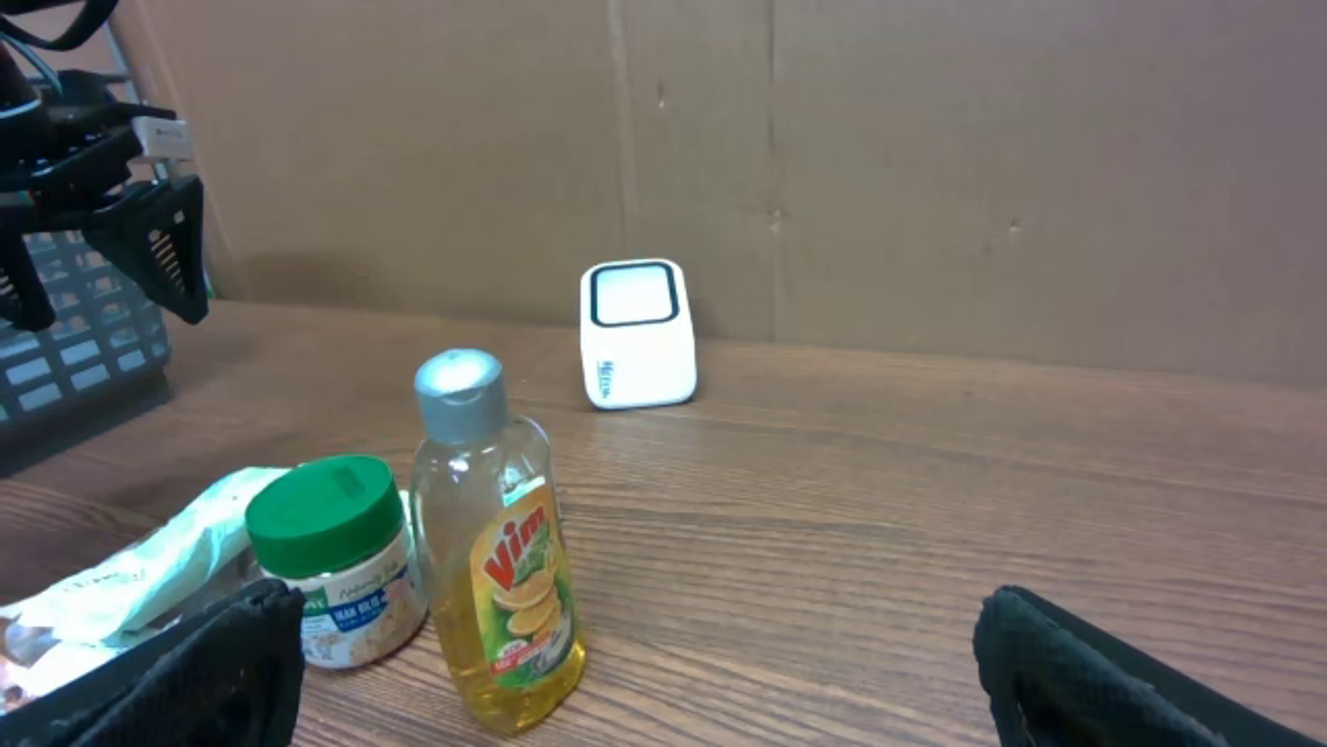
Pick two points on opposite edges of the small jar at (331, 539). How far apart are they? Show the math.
Real span ≈ 10.2 cm
Endpoints: (306, 464), (372, 660)
Span in the image = √((372 - 306)² + (660 - 464)²) = 207 px
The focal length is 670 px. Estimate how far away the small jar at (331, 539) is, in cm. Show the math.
Depth = focal length · real span / span in the image = 670 · 10.2 / 207 = 33.0 cm
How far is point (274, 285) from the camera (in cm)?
90.0
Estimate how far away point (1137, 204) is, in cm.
48.5
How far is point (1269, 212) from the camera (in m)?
0.457
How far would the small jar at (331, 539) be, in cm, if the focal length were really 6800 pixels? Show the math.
Depth = focal length · real span / span in the image = 6800 · 10.2 / 207 = 335.1 cm
